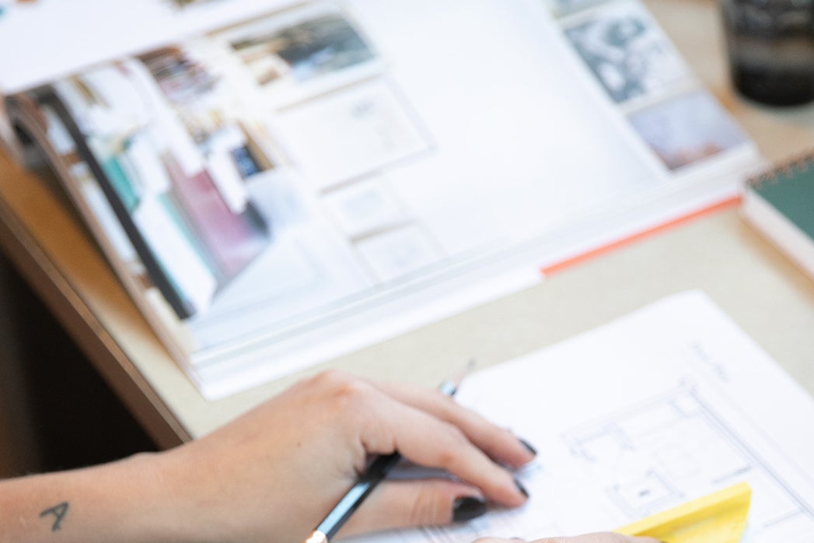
Operator: How far is the open book at pixel (x=386, y=152) from me, looking through this camera?
(A) 115 cm
(B) 61 cm
(C) 215 cm
(D) 33 cm
Robot: A
Operator: depth from camera for the spot at (x=565, y=33)
(A) 119 cm
(B) 74 cm
Robot: A
Operator: what is distance of the spot at (x=371, y=166) to the camera
(A) 53 cm
(B) 114 cm
Robot: B
Operator: Who's closer to the camera, the spot at (x=588, y=509) or the spot at (x=439, y=45)?
(A) the spot at (x=439, y=45)
(B) the spot at (x=588, y=509)
Robot: B
Operator: Measure how far the open book at pixel (x=386, y=152) and the spot at (x=439, y=45) are from each other.
(A) 8 cm
(B) 5 cm
Robot: A
Operator: Can you measure the spot at (x=371, y=166) to the spot at (x=565, y=33)?
(A) 15 cm
(B) 7 cm
Robot: A
